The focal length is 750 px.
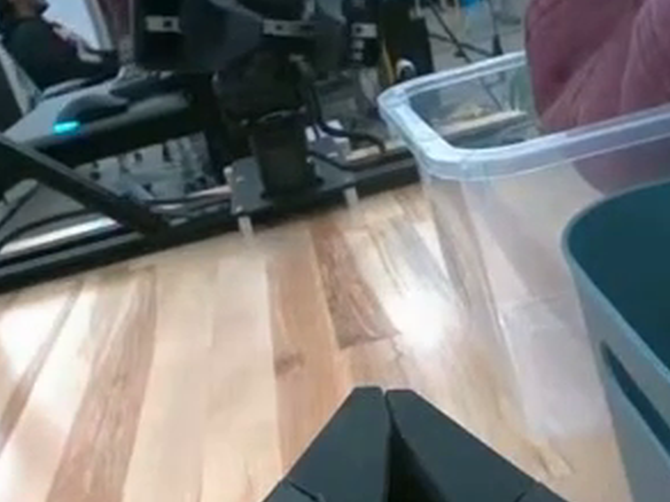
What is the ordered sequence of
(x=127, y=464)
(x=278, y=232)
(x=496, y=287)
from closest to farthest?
(x=496, y=287) → (x=127, y=464) → (x=278, y=232)

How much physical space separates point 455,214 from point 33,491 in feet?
0.913

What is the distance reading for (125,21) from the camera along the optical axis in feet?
1.660

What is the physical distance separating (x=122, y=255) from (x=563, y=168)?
1.744ft

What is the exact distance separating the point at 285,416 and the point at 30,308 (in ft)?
1.191

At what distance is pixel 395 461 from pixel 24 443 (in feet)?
1.433

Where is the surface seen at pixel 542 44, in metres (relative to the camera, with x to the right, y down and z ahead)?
(0.113, -0.113, 0.417)

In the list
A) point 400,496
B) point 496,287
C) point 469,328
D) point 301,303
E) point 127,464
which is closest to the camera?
point 400,496

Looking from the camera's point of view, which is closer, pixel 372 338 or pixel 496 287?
pixel 496 287

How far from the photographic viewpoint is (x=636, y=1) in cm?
37.0

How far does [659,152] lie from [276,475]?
23.2 centimetres

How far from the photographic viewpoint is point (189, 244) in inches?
28.91

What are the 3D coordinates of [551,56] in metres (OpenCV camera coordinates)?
(0.118, -0.106, 0.414)

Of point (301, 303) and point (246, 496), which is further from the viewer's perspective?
point (301, 303)

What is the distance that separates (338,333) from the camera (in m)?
0.494

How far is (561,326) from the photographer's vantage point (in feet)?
1.107

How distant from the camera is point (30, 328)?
629 millimetres

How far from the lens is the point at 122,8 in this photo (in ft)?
1.655

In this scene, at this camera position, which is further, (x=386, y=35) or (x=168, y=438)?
(x=386, y=35)

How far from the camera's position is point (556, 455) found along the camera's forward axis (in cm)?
34.0

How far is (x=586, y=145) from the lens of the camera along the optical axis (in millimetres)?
297

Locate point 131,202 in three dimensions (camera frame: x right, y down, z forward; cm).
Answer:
(-20.0, -4.7, 72.7)

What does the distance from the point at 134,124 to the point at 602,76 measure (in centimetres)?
94.5
